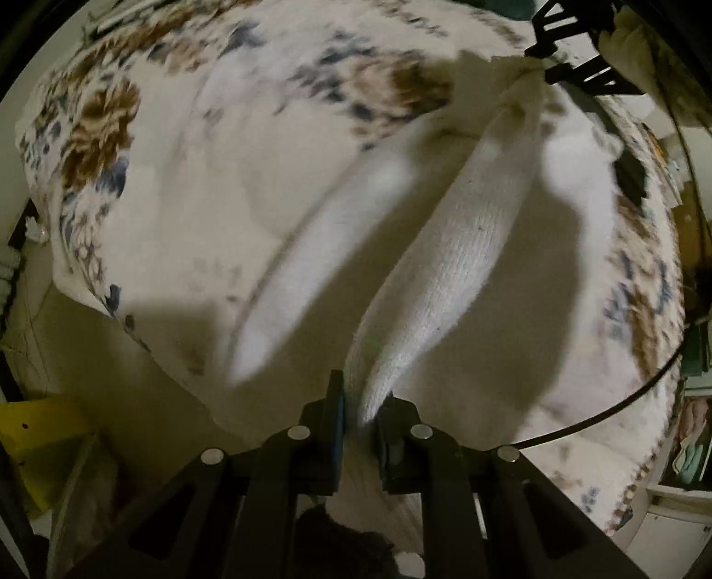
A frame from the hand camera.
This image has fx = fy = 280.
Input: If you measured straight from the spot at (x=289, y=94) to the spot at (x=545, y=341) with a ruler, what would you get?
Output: 0.29 metres
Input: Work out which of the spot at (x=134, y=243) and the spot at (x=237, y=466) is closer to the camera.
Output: The spot at (x=237, y=466)
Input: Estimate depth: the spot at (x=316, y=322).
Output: 0.18 metres
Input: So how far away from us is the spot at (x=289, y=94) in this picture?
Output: 0.19 metres
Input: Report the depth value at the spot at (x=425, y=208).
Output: 0.19 metres
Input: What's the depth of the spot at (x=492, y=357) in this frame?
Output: 0.19 metres
